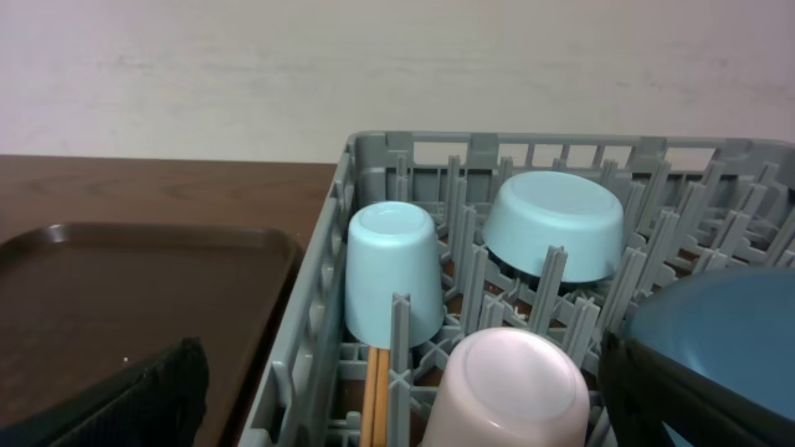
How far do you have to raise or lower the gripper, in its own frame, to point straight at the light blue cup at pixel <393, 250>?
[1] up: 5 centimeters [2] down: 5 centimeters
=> [2]
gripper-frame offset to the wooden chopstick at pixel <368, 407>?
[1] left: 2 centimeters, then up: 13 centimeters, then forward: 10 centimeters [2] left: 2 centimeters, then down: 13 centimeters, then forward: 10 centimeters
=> [2]
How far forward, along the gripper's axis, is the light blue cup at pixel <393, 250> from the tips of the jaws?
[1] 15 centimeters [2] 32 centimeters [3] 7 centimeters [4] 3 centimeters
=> [1]
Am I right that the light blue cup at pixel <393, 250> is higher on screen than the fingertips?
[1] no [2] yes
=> [2]
